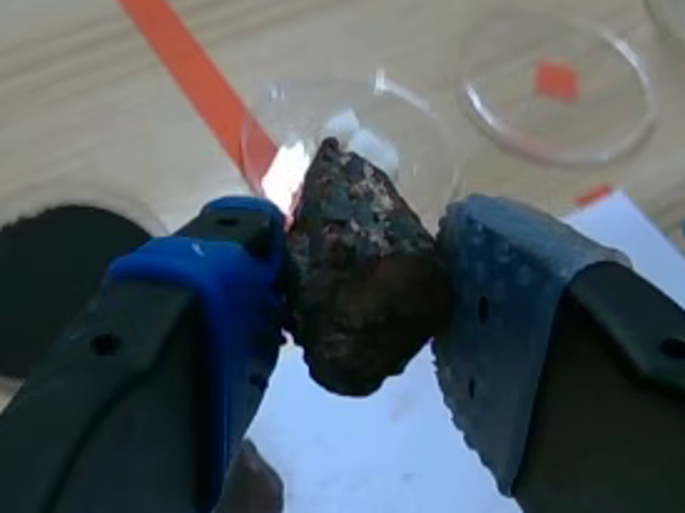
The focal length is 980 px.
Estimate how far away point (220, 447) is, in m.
0.12
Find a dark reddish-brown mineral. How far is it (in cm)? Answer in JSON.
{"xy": [372, 287], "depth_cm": 12.7}
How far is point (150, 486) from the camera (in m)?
0.10
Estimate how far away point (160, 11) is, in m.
0.45
